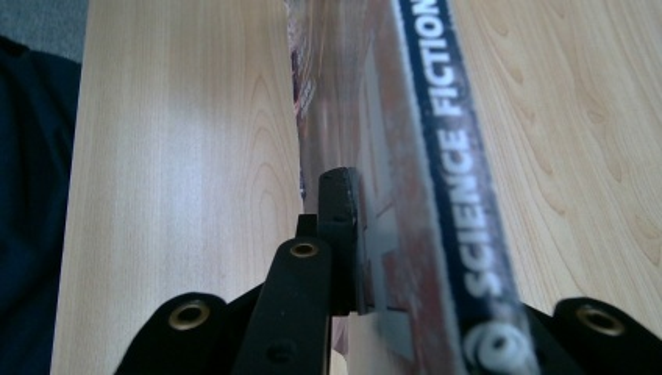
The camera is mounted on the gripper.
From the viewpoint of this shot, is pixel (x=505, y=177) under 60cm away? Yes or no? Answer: Yes
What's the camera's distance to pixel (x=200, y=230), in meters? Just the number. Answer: 0.238
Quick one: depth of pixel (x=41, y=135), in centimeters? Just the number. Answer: 28.5
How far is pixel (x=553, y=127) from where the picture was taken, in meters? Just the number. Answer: 0.283
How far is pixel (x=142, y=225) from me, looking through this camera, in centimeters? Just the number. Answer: 23.6
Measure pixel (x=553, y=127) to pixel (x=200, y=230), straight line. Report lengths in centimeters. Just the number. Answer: 29.3
